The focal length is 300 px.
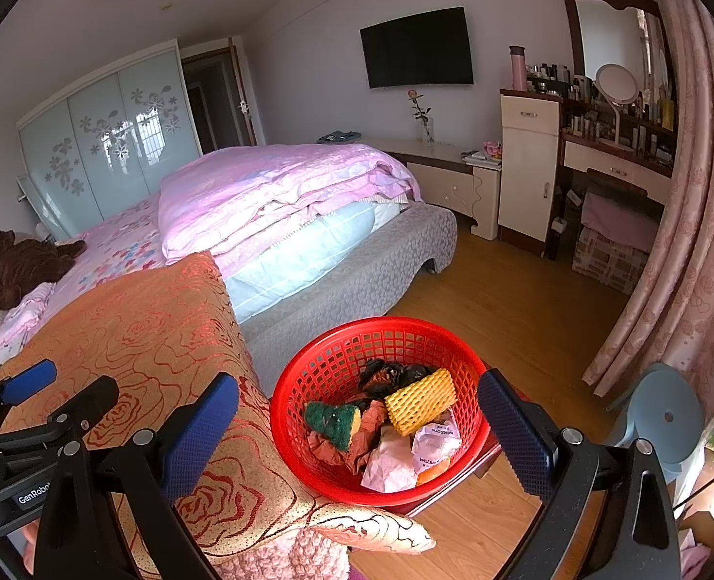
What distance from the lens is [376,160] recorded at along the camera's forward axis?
970 mm

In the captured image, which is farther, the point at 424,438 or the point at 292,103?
the point at 292,103

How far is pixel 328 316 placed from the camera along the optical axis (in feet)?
2.954

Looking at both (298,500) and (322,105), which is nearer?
(298,500)

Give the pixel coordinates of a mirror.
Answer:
(613, 95)

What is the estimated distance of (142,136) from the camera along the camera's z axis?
96.30 inches

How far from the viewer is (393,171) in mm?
1035

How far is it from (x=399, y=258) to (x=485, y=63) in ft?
4.362

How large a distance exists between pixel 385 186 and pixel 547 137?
0.740 metres

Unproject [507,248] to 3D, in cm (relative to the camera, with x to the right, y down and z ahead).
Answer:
(76.0, -21.4, 137.1)

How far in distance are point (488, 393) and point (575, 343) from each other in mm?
1047

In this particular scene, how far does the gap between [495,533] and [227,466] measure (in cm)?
66.7

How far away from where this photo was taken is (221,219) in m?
0.722

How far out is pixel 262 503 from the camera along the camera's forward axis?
0.146 meters

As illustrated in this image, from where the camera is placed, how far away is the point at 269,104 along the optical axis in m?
3.284

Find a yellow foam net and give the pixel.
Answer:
(420, 400)

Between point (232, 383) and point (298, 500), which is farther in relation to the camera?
point (298, 500)

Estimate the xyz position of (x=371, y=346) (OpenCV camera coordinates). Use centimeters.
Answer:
(1.7, 6.6, 34.4)

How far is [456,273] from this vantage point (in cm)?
125.4

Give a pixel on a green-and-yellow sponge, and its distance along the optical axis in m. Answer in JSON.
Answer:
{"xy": [333, 422], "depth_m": 0.276}

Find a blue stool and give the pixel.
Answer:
(662, 420)

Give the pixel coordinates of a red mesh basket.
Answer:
[313,362]

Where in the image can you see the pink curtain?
(691, 216)
